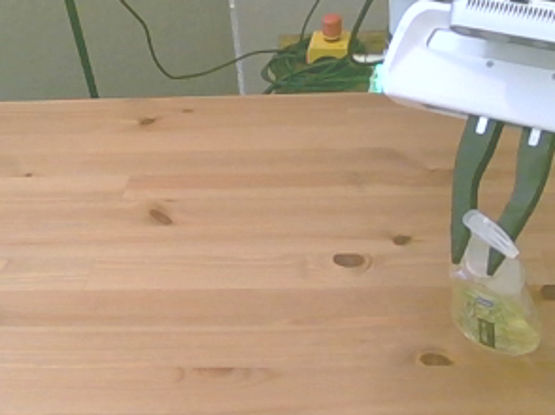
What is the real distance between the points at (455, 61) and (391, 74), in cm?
4.7
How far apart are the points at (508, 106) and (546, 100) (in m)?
0.024
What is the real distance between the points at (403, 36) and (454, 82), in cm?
5.1
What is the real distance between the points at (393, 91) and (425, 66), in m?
0.030
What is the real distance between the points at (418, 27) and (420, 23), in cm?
0.3
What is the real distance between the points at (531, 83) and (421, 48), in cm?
8.2
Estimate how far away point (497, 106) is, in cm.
49.5
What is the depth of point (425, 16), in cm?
52.6
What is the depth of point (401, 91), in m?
0.529
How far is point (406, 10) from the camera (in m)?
0.530
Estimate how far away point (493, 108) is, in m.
0.496
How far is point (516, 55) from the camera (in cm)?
49.8
